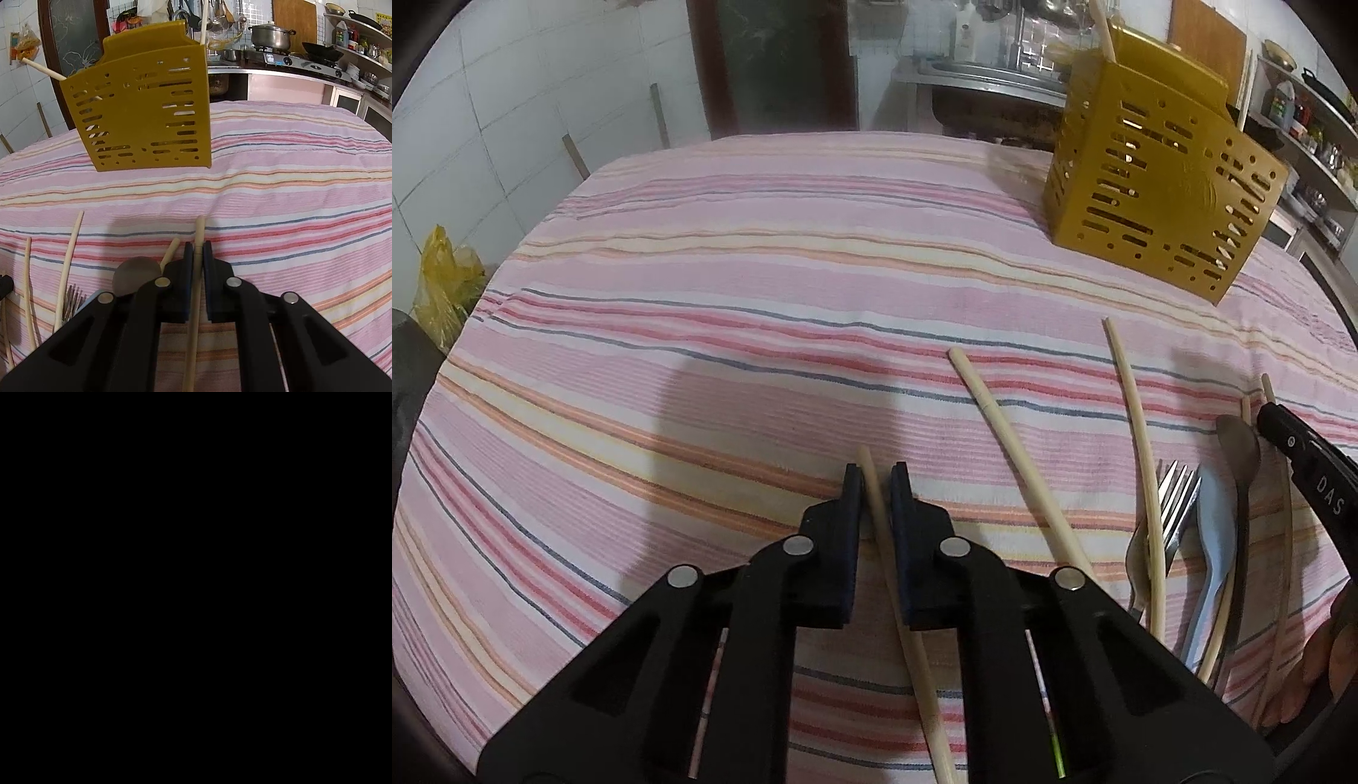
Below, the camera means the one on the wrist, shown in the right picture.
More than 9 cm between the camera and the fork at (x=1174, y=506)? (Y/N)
Y
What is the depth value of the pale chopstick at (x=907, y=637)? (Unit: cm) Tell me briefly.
The depth of the pale chopstick at (x=907, y=637) is 9.3 cm.
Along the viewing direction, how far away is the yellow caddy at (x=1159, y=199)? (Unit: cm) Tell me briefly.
The yellow caddy at (x=1159, y=199) is at a depth of 15.3 cm.
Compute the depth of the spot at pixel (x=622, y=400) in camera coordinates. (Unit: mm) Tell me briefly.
Along the camera's viewing axis, the spot at pixel (x=622, y=400) is 139 mm out.
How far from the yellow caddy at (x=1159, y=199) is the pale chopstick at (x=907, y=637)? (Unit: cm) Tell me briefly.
From the pale chopstick at (x=907, y=637) to the yellow caddy at (x=1159, y=199) it is 25.3 cm.
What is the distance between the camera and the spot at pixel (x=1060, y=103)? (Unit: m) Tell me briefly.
The camera sees the spot at pixel (x=1060, y=103) at a depth of 0.607 m.
